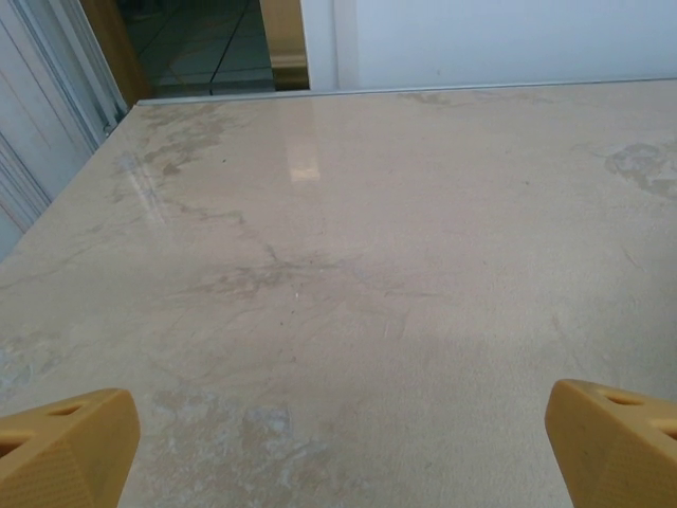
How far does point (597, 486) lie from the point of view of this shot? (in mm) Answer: around 74 mm
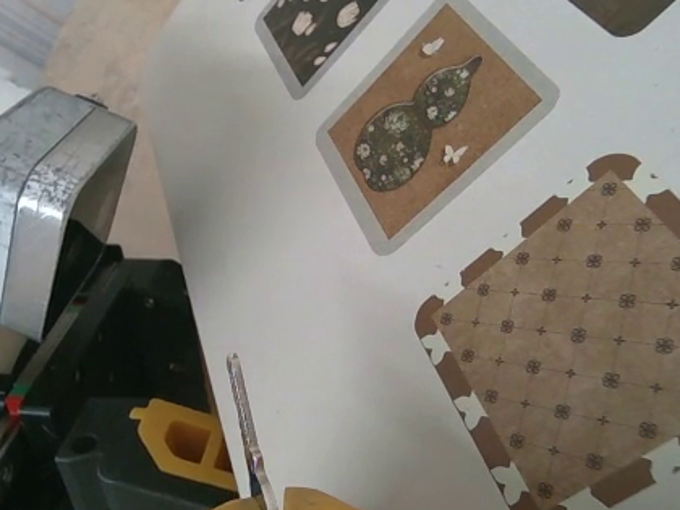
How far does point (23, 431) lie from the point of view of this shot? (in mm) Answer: around 138 mm
